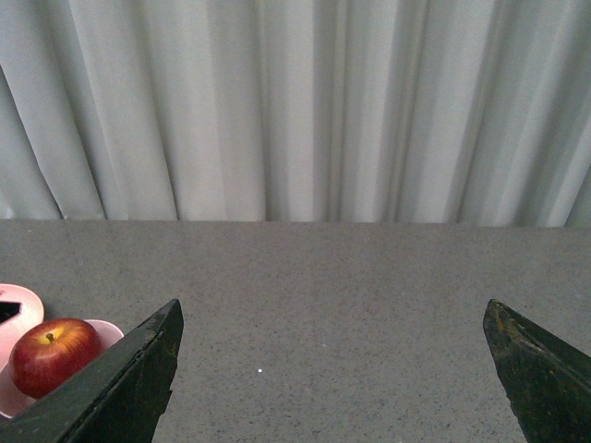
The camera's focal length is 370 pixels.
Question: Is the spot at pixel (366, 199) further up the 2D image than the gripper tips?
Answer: Yes.

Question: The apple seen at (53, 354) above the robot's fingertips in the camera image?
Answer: No.

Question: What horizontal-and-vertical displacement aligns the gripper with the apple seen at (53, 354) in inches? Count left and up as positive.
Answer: +9.4, -8.2

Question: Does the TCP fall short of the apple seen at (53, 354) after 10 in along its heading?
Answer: No.

